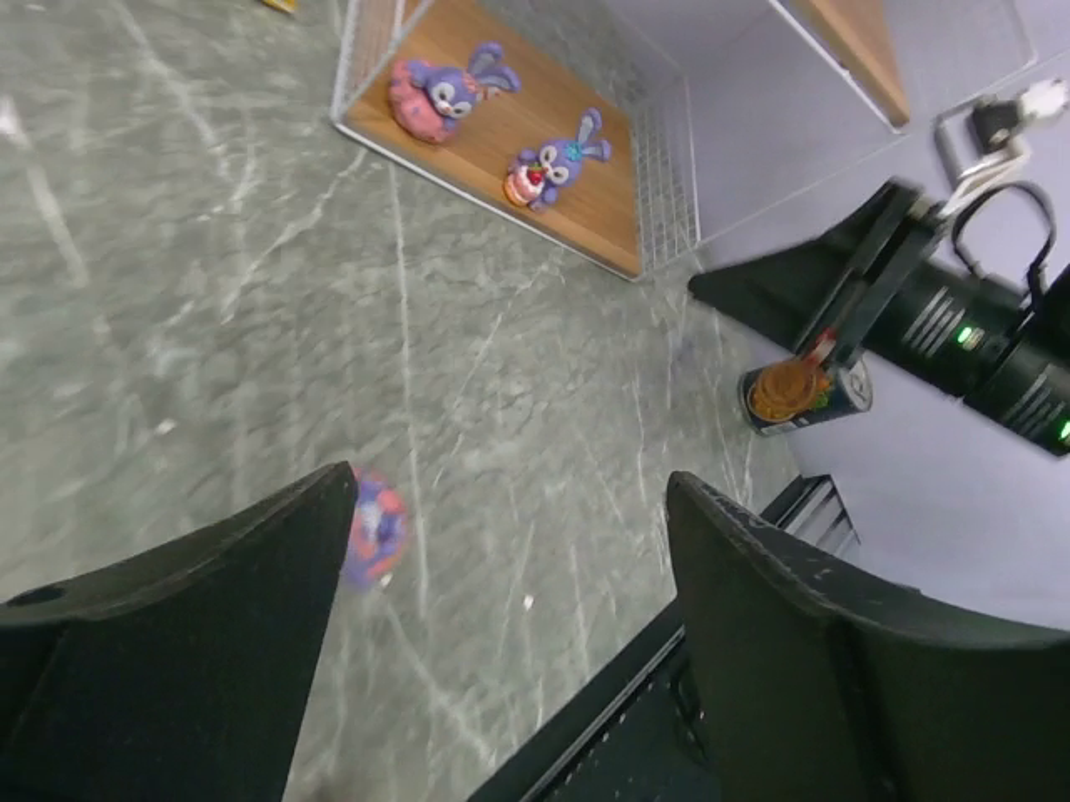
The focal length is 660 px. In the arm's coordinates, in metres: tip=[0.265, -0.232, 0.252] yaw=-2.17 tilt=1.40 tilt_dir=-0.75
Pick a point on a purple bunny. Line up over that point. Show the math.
Purple bunny: at (455, 91)
Going straight down, the gripper lands at: (194, 604)
Gap right in the picture ≈ 0.062 m
Gap up in the picture ≈ 0.327 m
Picture right, in the arm's axes = (cos(yaw), sin(yaw)) = (cos(-2.17), sin(-2.17)) = (-0.564, -0.826)
Picture up, in the arm's axes = (-sin(yaw), cos(yaw)) = (0.826, -0.564)
Move = gap right * picture right + gap up * picture up = 0.062 * (-0.564, -0.826) + 0.327 * (0.826, -0.564) = (0.235, -0.236) m
Target = tip + move = (0.265, -0.232) + (0.235, -0.236) = (0.500, -0.468) m
Distance to move = sqrt(0.235^2 + (-0.236)^2) = 0.333 m
Lined up to begin with (within 0.02 m)? 0.333 >= 0.02, so no
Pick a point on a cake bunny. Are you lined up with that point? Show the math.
Cake bunny: at (547, 171)
Going straight down, the gripper lands at: (194, 604)
Gap right in the picture ≈ 0.157 m
Gap up in the picture ≈ 0.332 m
Picture right, in the arm's axes = (cos(yaw), sin(yaw)) = (cos(-2.17), sin(-2.17)) = (-0.564, -0.826)
Picture up, in the arm's axes = (-sin(yaw), cos(yaw)) = (0.826, -0.564)
Move = gap right * picture right + gap up * picture up = 0.157 * (-0.564, -0.826) + 0.332 * (0.826, -0.564) = (0.186, -0.317) m
Target = tip + move = (0.265, -0.232) + (0.186, -0.317) = (0.451, -0.549) m
Distance to move = sqrt(0.186^2 + (-0.317)^2) = 0.368 m
Lined up (within 0.02 m)? 0.368 >= 0.02, so no
